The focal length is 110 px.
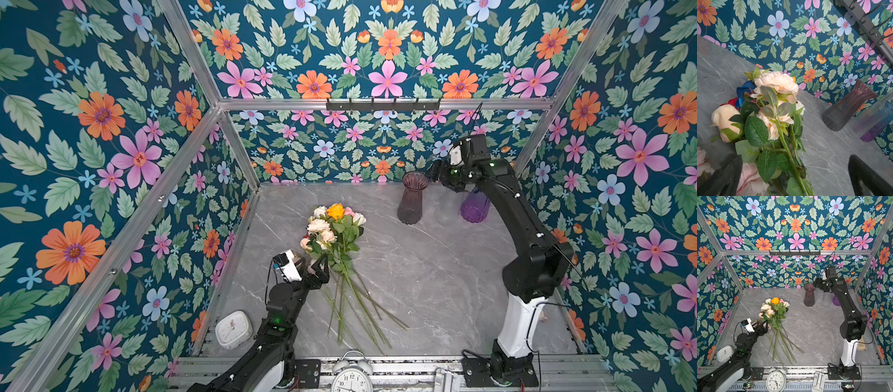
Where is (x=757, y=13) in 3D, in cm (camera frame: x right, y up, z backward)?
(-14.4, 30.1, -42.4)

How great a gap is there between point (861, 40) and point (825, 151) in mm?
527

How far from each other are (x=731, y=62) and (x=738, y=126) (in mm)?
302

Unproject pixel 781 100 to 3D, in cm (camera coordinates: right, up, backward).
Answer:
(-2.3, -0.4, -18.6)

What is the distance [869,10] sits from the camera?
0.470 metres

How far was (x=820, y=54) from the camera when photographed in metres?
0.555

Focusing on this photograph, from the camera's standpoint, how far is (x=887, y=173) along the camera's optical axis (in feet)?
1.648

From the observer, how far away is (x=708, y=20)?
0.412 metres

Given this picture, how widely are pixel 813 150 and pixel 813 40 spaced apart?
0.441 metres

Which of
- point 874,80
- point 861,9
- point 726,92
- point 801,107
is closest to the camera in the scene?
point 726,92

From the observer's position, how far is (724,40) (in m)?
0.454

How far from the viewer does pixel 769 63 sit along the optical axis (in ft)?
1.760

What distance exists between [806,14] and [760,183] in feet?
1.755

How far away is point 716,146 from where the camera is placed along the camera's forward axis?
195 millimetres

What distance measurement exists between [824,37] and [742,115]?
0.488 metres

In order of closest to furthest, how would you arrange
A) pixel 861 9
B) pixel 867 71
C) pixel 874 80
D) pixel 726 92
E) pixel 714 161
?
pixel 714 161
pixel 726 92
pixel 861 9
pixel 867 71
pixel 874 80

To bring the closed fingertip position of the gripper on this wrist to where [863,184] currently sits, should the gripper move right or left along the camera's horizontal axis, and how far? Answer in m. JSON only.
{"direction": "right", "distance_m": 0.050}

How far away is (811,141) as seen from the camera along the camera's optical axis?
0.346 metres

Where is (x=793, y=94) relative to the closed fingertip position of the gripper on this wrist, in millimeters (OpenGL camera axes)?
(-2, 57, -96)

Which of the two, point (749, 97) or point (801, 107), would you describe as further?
point (801, 107)

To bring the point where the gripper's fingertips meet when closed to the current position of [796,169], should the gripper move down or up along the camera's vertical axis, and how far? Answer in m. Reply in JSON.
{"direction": "down", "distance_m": 0.057}

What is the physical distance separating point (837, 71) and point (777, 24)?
1.277ft

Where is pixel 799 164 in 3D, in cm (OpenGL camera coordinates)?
(0.7, -10.5, -18.2)

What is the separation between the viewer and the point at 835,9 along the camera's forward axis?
0.456 metres

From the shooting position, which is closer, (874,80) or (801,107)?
(801,107)

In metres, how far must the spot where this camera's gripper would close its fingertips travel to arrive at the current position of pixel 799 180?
0.105

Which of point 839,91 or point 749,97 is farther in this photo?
point 839,91
